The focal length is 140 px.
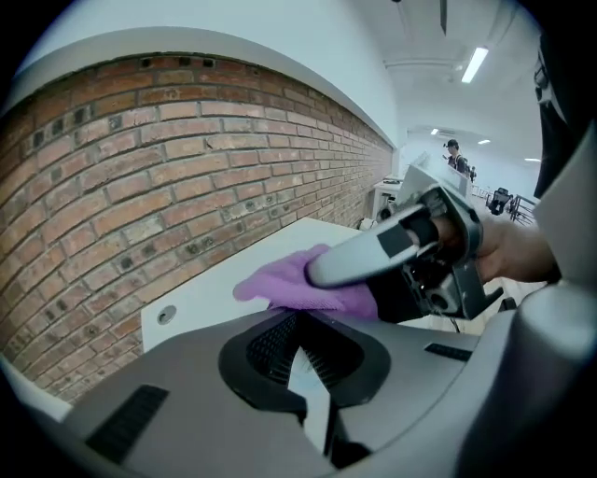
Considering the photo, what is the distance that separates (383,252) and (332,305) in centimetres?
5.5

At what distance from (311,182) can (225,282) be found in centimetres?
64.5

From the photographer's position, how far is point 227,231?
1.535 ft

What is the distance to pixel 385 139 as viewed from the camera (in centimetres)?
183.1

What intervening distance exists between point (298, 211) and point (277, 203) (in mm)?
152

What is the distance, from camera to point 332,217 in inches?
41.64

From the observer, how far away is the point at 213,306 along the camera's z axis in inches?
12.28

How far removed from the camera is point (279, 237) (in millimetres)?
600

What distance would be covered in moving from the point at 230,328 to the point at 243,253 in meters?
0.474

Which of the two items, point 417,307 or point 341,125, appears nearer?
point 417,307

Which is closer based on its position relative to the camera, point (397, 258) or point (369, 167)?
point (397, 258)

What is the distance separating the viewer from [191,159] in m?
0.318

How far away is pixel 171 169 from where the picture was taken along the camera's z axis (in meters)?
0.285

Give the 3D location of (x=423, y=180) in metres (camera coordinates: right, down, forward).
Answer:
(0.112, -0.051, 0.096)

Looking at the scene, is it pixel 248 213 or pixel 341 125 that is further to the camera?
pixel 341 125

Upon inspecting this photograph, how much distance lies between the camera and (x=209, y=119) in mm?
309

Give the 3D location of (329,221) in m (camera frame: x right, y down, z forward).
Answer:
(0.247, -0.124, 1.038)

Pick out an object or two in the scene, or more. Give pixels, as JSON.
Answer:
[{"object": "cloth", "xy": [280, 285]}]
